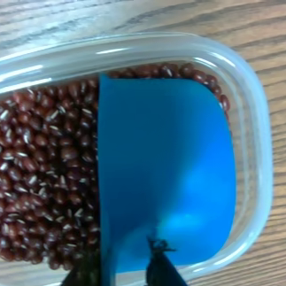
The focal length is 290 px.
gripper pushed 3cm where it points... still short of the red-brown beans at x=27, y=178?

yes

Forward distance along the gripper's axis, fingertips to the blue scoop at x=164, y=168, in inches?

approximately 0.7in

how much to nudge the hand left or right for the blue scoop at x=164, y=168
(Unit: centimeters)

right by 1.1cm

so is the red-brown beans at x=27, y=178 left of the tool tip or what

yes

